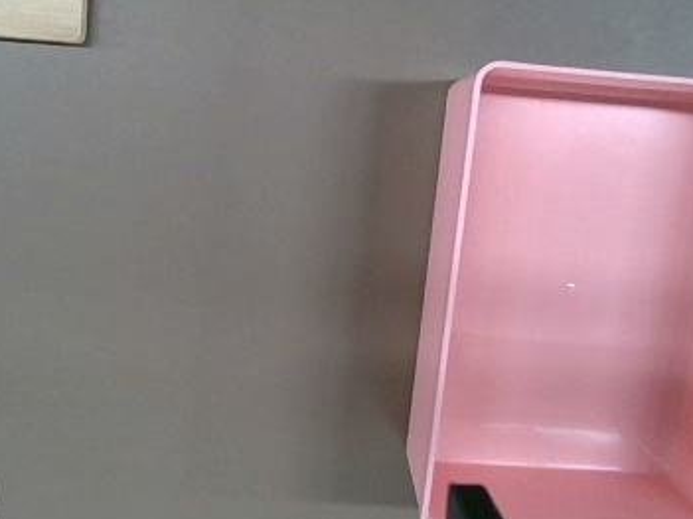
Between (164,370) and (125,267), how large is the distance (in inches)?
3.38

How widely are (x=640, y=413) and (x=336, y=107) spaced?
0.347 meters

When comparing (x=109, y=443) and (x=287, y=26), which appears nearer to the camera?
(x=287, y=26)

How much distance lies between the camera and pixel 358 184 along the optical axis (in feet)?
1.884

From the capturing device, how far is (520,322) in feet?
2.012

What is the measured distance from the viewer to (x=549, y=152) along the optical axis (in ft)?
1.928

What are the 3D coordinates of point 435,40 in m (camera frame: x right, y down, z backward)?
(0.064, -0.161, -0.559)

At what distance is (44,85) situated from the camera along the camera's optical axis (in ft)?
1.740

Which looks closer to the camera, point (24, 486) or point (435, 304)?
point (435, 304)

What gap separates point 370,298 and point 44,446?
0.917ft

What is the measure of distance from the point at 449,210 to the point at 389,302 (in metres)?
0.100

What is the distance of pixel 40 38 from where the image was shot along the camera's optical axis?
0.514m

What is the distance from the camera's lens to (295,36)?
1.791 ft

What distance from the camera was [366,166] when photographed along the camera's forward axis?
572 millimetres

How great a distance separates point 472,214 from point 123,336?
28.2 centimetres

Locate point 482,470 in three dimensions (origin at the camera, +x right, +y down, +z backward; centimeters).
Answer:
(10.6, 16.6, -62.1)

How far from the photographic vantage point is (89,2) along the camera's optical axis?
523mm

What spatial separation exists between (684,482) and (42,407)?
0.508 metres

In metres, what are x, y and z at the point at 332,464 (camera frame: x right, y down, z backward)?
(-0.012, 0.163, -0.618)

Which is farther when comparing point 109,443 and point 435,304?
point 109,443

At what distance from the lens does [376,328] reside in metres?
0.599
